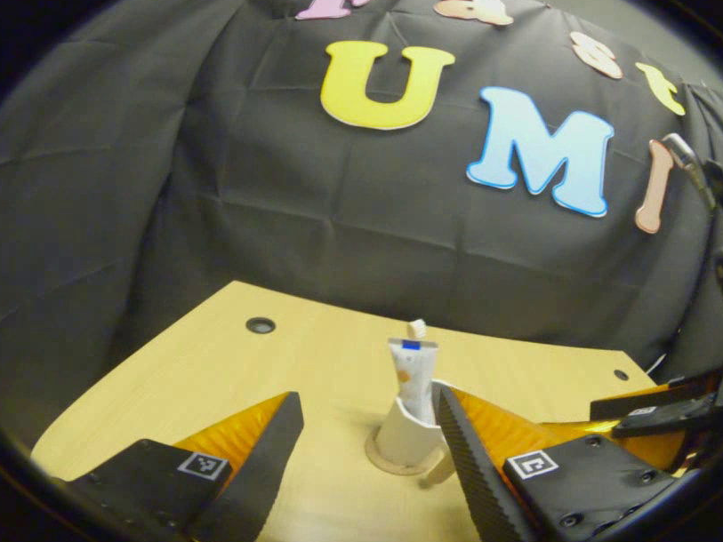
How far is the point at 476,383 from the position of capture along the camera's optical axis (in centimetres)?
47.6

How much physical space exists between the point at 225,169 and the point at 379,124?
1.654ft

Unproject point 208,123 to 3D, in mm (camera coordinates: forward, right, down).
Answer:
(754, -535, -573)

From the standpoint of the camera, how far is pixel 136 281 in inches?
33.15

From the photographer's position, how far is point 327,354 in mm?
508

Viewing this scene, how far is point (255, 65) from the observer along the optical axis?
678 mm

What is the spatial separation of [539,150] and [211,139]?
3.313ft

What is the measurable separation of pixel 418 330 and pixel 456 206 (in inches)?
20.22

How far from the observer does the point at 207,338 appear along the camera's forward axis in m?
0.458

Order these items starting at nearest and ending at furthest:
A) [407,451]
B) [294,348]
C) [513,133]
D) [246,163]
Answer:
[407,451] → [294,348] → [513,133] → [246,163]

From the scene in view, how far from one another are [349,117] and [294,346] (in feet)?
2.276

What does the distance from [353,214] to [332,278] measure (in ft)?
0.705

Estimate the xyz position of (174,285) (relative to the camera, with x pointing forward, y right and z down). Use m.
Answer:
(0.952, -0.740, 0.067)

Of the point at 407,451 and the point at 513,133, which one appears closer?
the point at 407,451

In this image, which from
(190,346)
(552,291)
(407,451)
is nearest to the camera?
(407,451)

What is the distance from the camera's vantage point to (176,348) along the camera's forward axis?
399 mm

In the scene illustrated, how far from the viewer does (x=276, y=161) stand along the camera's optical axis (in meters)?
0.759

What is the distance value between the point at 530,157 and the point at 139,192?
3.877 feet

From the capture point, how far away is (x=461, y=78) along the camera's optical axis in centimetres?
59.9

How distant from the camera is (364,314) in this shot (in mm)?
701

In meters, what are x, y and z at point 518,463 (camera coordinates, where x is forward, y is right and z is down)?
(0.059, 0.049, 0.070)

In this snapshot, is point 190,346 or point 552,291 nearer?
point 190,346

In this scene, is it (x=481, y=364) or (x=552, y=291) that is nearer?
(x=481, y=364)
